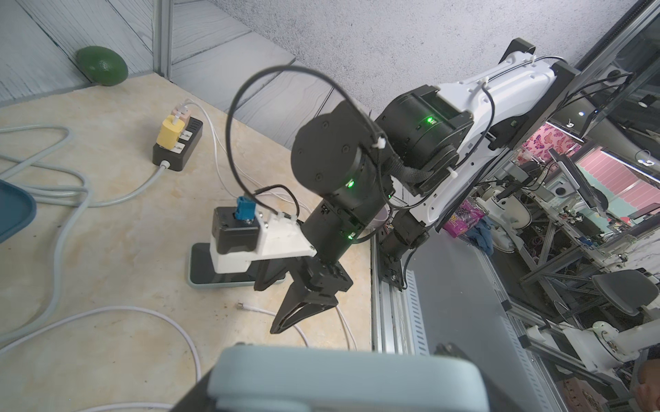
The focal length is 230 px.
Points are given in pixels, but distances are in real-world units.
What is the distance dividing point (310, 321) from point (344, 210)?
0.231 m

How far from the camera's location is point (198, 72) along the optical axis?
633 mm

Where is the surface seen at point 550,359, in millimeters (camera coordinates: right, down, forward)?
(617, 386, 666)

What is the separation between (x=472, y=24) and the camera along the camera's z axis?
563 millimetres

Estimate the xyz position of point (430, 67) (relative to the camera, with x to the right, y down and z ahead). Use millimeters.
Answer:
(254, -381, 626)

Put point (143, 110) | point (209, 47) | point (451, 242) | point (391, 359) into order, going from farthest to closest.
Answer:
1. point (451, 242)
2. point (209, 47)
3. point (143, 110)
4. point (391, 359)

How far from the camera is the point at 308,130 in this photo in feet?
0.548

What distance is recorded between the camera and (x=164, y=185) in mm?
406

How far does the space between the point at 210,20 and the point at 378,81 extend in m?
0.449

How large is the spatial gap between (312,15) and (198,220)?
53.9 cm

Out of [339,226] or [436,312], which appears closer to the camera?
[339,226]

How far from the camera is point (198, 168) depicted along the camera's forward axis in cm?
46.8

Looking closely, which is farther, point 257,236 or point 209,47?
point 209,47

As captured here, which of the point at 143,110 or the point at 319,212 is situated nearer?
the point at 319,212

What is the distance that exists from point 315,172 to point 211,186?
37.4 centimetres

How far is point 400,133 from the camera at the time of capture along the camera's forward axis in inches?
8.56

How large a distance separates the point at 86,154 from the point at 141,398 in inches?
14.28

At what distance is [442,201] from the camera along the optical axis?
1.672ft

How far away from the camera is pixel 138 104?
0.499 metres

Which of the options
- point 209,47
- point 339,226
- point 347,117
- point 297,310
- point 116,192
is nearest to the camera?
point 347,117

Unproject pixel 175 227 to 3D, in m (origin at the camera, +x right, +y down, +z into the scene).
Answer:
(-0.259, 0.016, 0.369)

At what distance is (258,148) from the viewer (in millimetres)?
621

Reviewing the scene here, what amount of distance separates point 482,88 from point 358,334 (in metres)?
0.381
